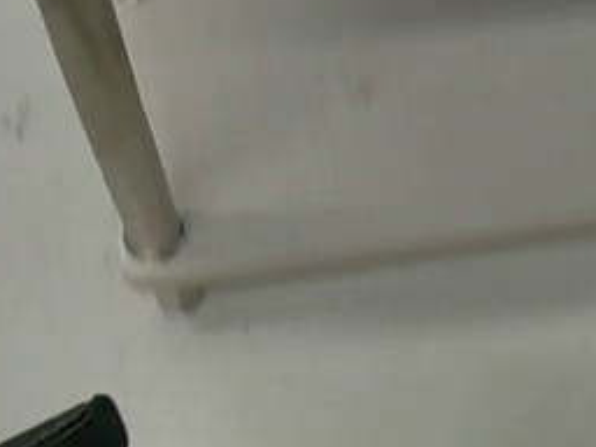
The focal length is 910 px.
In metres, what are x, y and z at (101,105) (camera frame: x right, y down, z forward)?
(-0.067, -0.040, 0.334)

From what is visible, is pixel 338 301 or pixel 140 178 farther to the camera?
pixel 338 301

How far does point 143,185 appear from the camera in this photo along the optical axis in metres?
0.380

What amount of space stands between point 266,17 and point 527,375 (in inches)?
9.47

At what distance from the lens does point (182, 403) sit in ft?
1.558

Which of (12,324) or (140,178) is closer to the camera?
(140,178)

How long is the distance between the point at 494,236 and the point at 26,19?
0.331m

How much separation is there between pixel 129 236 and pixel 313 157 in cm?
10.5

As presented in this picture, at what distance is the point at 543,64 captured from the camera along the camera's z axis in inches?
19.56

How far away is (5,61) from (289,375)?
0.266 m

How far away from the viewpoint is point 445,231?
446 mm

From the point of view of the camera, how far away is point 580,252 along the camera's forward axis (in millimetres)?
511

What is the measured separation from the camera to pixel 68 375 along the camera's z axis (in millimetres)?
485

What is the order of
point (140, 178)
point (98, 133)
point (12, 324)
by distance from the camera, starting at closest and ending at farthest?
point (98, 133) → point (140, 178) → point (12, 324)

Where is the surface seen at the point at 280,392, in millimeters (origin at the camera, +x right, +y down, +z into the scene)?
(-9, 89, 476)

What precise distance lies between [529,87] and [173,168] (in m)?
0.192

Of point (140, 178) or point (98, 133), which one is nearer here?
point (98, 133)

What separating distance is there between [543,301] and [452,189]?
0.303ft

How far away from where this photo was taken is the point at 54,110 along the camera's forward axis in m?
0.567

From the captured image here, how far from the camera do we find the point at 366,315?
496 mm

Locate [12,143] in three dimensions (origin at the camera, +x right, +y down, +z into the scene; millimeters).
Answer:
(-162, -44, 556)

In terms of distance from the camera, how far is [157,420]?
1.546 feet

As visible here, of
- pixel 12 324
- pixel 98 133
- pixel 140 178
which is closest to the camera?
pixel 98 133
